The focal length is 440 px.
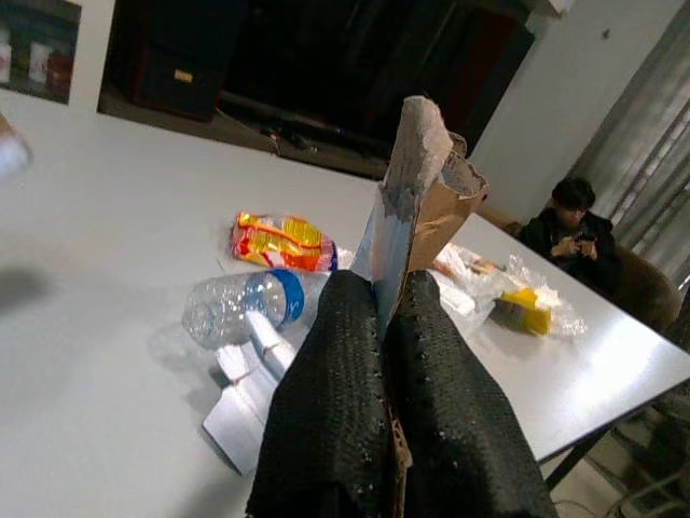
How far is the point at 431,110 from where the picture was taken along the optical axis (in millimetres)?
83

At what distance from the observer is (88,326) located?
304 millimetres

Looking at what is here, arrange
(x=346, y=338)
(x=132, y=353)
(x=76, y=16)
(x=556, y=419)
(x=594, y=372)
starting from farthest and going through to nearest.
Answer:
(x=76, y=16) > (x=594, y=372) > (x=556, y=419) > (x=132, y=353) > (x=346, y=338)

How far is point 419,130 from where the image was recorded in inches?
3.25

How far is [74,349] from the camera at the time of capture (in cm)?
28.2

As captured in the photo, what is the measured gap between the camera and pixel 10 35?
3.093 ft

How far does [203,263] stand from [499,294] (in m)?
0.38

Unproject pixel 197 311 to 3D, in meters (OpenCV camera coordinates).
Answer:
(-0.111, 0.043, 0.324)

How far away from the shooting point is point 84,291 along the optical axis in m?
0.33

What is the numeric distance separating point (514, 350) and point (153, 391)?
1.461ft

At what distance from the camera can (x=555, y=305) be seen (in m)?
0.68

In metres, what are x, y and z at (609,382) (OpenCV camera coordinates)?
(0.362, 0.177, 0.593)

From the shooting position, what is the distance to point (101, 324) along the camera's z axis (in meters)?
0.31

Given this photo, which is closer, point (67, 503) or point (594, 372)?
point (67, 503)

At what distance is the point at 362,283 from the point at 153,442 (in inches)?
8.87

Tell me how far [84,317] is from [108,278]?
2.14 inches

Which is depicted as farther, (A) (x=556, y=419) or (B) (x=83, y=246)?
(A) (x=556, y=419)

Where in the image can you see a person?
(571, 221)
